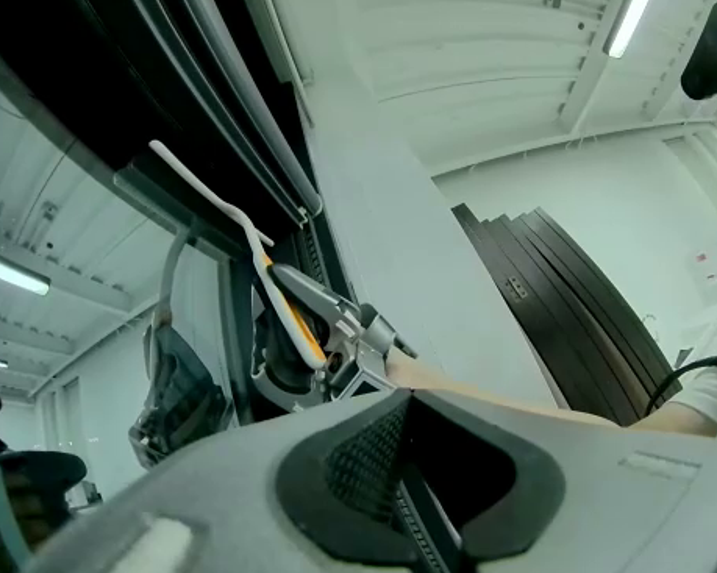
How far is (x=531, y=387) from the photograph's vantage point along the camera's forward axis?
29.6 centimetres

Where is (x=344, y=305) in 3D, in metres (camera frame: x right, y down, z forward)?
(-0.015, 0.019, 0.246)

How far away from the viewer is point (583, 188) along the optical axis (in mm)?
1401

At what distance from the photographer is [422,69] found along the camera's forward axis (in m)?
1.02

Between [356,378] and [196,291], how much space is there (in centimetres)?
42.5

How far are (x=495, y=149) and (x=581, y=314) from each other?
1789 millimetres

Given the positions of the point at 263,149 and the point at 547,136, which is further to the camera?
the point at 547,136

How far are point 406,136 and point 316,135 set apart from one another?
119.1 centimetres

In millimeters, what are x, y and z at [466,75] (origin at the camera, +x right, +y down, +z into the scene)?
(614, -1344, 1064)

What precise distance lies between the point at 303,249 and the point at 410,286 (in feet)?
0.63

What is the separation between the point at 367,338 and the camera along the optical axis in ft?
0.74

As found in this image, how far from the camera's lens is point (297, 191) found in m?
0.39

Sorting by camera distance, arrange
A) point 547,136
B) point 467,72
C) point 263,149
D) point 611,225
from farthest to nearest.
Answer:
point 547,136 > point 611,225 > point 467,72 > point 263,149

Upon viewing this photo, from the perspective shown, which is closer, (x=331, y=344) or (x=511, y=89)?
(x=331, y=344)

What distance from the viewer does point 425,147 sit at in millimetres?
1585

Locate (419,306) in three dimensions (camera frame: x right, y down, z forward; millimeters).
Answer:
(99, 34, 375)

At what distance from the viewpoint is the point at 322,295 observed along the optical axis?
0.23 meters

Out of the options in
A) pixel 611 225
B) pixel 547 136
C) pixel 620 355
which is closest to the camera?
pixel 620 355

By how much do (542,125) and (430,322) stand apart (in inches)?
96.94

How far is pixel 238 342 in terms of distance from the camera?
37.7 centimetres

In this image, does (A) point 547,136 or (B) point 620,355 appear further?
(A) point 547,136

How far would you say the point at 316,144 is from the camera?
1.825 ft

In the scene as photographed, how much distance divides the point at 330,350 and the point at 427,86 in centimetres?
162.0
